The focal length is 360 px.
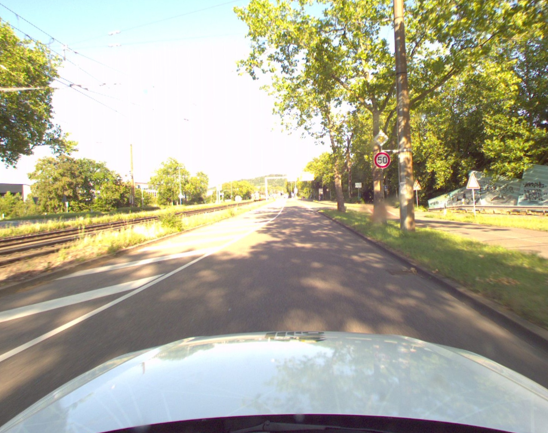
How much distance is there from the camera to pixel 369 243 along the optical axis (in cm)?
1151

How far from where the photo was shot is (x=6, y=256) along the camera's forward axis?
36.9ft

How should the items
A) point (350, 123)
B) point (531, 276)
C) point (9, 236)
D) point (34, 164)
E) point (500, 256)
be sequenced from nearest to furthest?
point (531, 276) < point (500, 256) < point (9, 236) < point (350, 123) < point (34, 164)

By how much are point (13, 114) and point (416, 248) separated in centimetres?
3513

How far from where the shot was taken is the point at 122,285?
6606 millimetres

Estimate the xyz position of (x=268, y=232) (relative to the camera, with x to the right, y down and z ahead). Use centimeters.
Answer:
(-18, 66, 1580)

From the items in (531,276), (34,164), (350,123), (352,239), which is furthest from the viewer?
(34,164)

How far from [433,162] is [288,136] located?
16155 millimetres

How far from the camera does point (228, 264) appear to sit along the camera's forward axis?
849 cm

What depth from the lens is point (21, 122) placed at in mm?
33224

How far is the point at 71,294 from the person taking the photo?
616cm

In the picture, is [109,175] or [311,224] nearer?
[311,224]

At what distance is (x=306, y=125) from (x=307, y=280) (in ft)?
76.9

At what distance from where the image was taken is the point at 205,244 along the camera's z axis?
12.0 meters

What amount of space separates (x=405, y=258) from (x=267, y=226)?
451 inches

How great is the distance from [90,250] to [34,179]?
70250mm

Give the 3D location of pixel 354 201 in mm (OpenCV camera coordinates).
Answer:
(13309, -2431, 58662)

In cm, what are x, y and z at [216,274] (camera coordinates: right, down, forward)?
(-111, 113, 733)

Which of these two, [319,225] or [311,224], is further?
[311,224]

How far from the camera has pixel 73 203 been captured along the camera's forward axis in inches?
2837

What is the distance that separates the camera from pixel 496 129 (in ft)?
95.2

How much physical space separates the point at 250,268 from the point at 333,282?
2.09 metres
